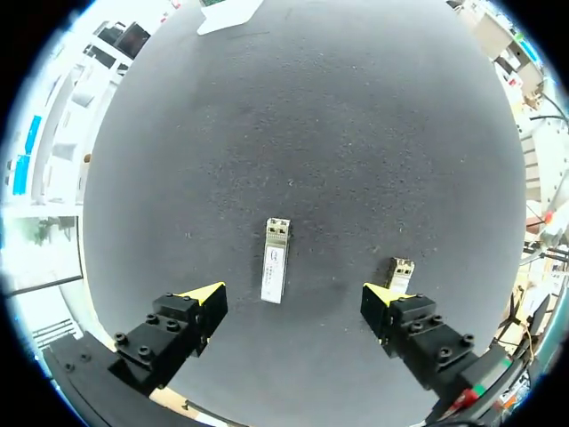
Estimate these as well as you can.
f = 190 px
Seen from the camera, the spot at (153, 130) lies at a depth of 14 cm.
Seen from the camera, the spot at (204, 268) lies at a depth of 13 cm.
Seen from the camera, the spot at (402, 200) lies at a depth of 11 cm.
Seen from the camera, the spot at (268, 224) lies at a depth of 11 cm.
